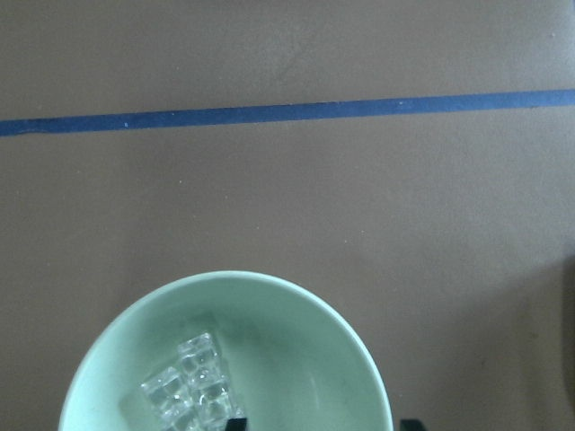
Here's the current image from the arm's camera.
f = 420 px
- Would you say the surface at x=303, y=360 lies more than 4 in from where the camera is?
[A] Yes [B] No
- [A] Yes
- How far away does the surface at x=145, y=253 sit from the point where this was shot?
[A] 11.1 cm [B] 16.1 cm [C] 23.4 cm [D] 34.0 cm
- [C] 23.4 cm
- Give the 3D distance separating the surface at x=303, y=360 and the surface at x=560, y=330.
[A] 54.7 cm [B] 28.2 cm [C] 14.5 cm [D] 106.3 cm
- [C] 14.5 cm
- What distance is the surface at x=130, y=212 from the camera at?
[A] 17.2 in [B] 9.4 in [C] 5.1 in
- [B] 9.4 in
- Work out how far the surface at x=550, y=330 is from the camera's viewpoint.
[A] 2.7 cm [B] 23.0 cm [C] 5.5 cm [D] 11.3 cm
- [B] 23.0 cm
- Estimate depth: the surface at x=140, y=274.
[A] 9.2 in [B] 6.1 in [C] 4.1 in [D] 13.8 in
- [A] 9.2 in
